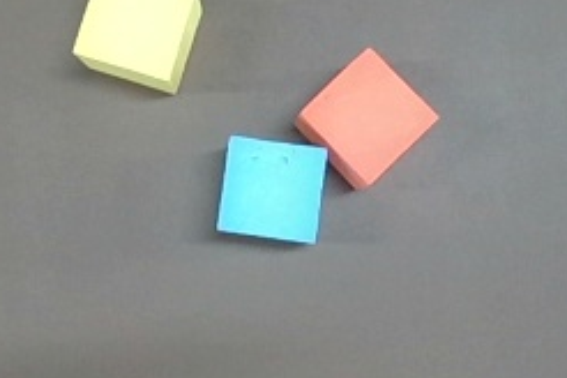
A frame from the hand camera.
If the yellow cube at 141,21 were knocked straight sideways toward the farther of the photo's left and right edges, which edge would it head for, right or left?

right

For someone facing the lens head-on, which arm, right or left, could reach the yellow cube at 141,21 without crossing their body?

right

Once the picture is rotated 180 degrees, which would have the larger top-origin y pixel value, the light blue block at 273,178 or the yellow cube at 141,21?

the yellow cube

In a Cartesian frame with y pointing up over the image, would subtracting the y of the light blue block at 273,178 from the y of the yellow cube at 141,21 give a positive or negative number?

positive

